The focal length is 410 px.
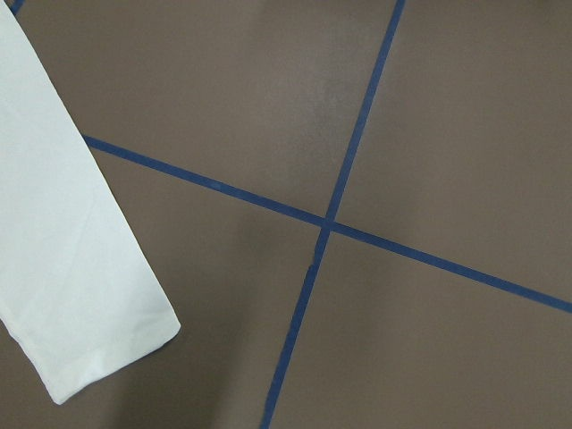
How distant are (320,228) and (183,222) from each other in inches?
5.36

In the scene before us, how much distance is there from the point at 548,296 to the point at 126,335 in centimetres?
41.4

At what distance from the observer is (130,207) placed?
408 millimetres

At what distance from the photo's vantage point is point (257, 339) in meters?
0.388

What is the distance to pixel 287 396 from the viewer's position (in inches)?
14.90

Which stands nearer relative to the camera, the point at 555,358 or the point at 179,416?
the point at 179,416

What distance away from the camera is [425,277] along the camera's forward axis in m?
0.413

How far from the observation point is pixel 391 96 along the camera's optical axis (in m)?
0.457

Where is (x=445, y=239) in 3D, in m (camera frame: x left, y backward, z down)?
(-0.162, -0.423, 0.027)

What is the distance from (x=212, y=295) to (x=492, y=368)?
0.911ft

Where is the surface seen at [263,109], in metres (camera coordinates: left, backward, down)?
(0.026, -0.442, -0.111)

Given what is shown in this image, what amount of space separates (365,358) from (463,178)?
8.44 inches

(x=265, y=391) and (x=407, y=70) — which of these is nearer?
(x=265, y=391)

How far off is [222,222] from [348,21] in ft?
0.902

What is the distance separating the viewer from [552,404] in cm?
39.2

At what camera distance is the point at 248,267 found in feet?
1.320

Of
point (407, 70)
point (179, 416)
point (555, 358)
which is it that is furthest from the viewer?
point (407, 70)

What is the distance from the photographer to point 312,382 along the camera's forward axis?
1.255 feet

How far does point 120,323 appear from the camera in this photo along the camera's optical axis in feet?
1.251

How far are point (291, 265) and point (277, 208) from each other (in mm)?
59

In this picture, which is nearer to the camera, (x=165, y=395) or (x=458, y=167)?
(x=165, y=395)

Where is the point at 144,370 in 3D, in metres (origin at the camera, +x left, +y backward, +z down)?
(0.130, -0.375, 0.143)

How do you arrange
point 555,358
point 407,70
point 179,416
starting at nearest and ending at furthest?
point 179,416 → point 555,358 → point 407,70
